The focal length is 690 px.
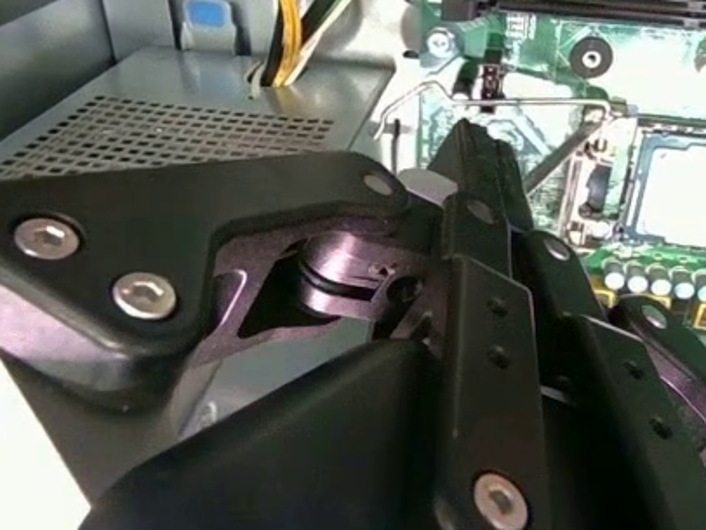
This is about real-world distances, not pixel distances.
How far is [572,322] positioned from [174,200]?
59 mm

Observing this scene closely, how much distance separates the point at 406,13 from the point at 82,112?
0.10 meters

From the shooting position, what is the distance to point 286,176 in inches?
4.07

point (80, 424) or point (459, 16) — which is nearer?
point (80, 424)

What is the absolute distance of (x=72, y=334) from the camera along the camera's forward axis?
0.226 feet

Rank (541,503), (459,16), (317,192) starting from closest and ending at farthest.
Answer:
1. (541,503)
2. (317,192)
3. (459,16)

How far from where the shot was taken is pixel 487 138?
15.9cm

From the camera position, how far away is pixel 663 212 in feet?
0.66

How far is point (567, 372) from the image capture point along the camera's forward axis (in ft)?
0.32

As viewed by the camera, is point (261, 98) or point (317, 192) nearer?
point (317, 192)

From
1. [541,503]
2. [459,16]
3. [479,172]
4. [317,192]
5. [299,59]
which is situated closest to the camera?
[541,503]

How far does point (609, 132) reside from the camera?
194 millimetres

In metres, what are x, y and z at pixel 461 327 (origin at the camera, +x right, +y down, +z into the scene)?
(0.014, 0.008, 0.087)

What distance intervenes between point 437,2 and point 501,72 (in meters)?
0.03

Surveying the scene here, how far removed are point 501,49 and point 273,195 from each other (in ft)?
0.39

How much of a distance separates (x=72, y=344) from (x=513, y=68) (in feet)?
0.52

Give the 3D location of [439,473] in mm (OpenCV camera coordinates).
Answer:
(8, 19, 65)

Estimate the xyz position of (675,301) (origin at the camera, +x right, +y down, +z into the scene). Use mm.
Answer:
(108, 13, 223)

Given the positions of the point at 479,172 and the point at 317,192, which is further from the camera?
the point at 479,172

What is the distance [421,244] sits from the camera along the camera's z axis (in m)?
0.12

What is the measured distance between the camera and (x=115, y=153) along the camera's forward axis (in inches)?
6.79

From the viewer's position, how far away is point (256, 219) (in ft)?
0.30

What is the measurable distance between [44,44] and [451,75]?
4.81 inches
